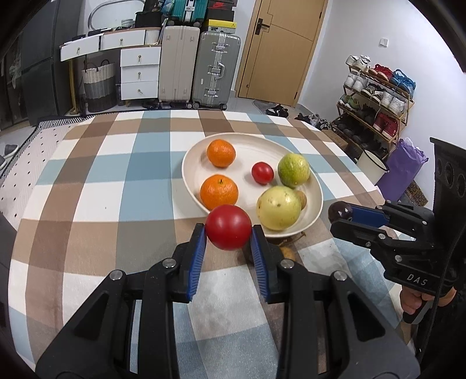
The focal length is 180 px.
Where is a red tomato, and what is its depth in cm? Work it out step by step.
Pixel: (229, 226)
Edges: (212, 243), (244, 211)
Size in pixels = √((244 − 212)² + (243 − 211)²) = 45 px
True size ≈ 3.0 cm
Distance = focal length × true size / size in pixels = 180 × 3.0 / 45 = 12.0 cm
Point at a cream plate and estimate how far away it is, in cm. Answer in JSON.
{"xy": [253, 149], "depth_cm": 36.5}
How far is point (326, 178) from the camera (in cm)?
37.3
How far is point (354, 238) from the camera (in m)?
0.095
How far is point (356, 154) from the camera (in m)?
1.497
